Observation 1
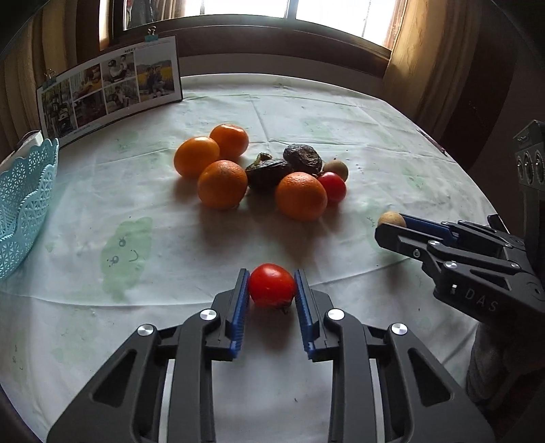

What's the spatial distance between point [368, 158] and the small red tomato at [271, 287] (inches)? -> 8.8
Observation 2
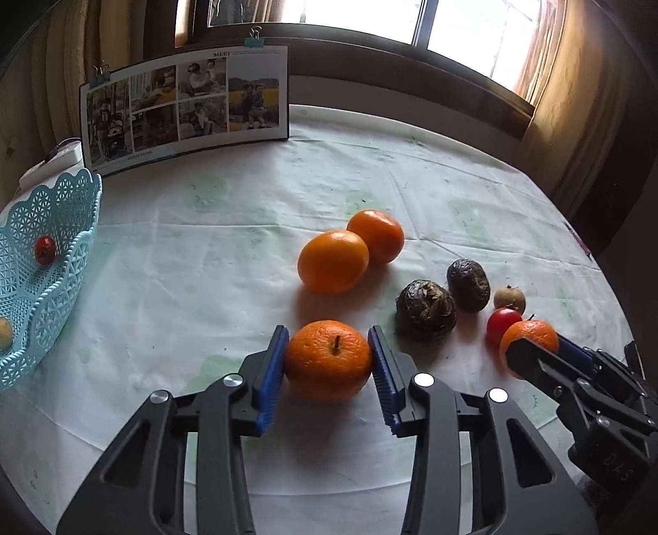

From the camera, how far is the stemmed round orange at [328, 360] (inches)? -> 3.8
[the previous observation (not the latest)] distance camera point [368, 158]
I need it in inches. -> 9.6
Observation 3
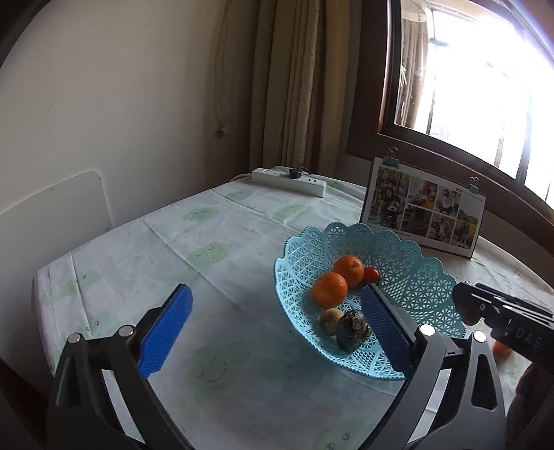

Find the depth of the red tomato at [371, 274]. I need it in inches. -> 9.4
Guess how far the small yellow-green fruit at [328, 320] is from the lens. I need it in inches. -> 7.1
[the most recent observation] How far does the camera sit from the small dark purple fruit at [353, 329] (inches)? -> 6.2
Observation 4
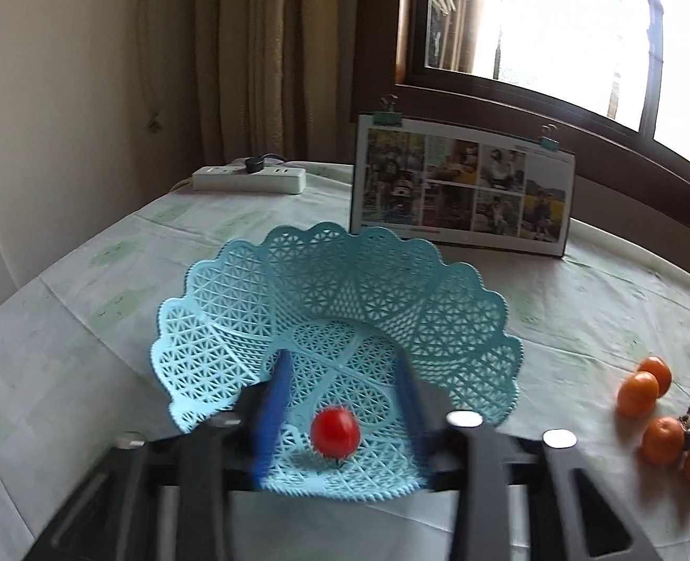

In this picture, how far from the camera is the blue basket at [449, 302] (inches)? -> 9.1
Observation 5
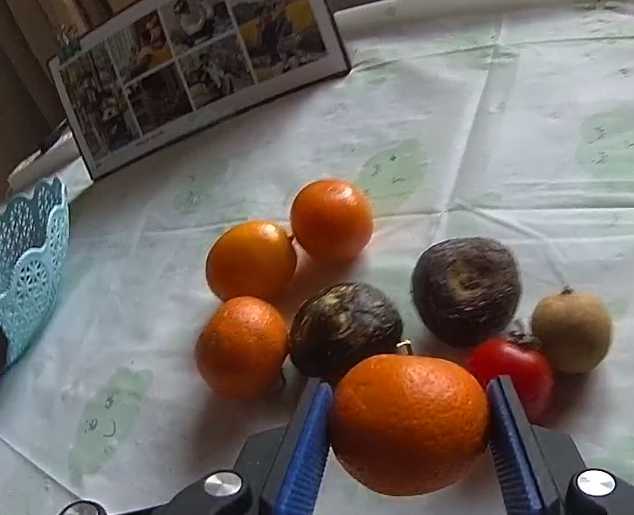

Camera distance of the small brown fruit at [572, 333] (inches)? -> 5.0
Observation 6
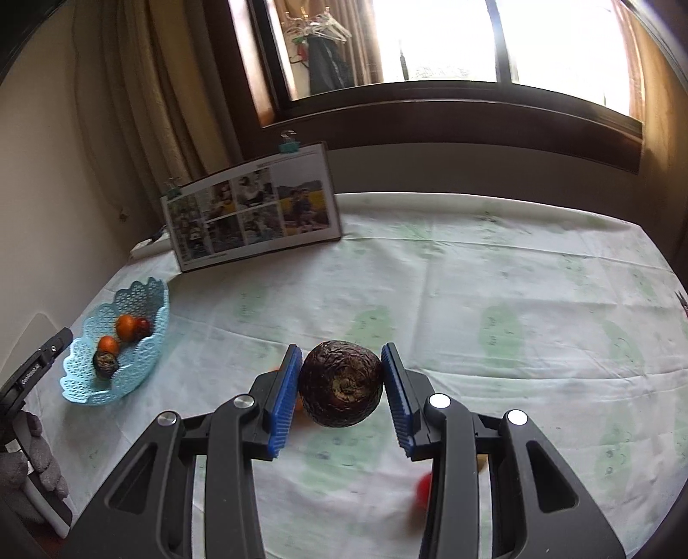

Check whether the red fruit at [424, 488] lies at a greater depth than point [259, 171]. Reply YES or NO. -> NO
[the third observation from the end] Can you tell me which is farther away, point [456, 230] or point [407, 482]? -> point [456, 230]
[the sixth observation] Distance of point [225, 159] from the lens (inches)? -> 28.9
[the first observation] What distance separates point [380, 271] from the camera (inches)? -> 5.6
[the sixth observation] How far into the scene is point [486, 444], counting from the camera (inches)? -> 2.4
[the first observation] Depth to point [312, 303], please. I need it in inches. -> 3.5
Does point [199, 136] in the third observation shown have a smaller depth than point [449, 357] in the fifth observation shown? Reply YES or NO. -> NO
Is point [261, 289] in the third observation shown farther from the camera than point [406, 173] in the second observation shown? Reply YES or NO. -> NO
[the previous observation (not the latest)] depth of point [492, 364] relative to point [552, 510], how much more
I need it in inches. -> 2.6
